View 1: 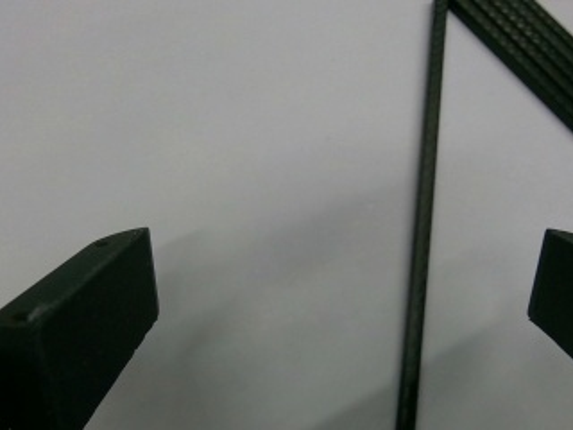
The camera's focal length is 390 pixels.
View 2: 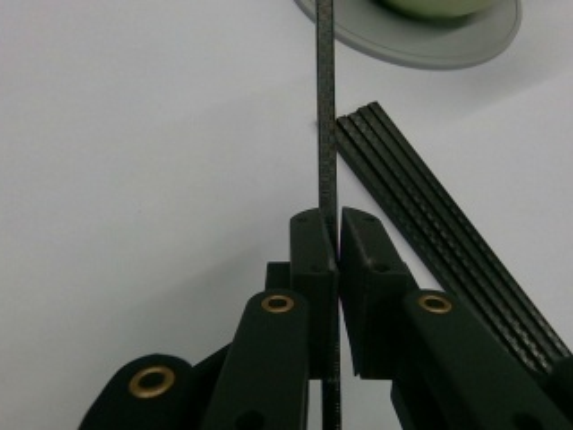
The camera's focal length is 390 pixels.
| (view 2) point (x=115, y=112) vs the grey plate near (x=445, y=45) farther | The grey plate near (x=445, y=45) |
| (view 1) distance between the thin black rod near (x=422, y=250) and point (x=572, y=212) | 2.2 inches |
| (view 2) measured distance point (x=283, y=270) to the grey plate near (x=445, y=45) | 7.6 inches |
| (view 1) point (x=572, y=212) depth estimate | 4.9 inches |
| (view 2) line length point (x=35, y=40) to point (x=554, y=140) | 10.7 inches |
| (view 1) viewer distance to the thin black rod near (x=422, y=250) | 4.7 inches |
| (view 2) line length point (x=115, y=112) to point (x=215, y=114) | 1.8 inches |
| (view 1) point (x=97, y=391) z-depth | 2.6 inches |
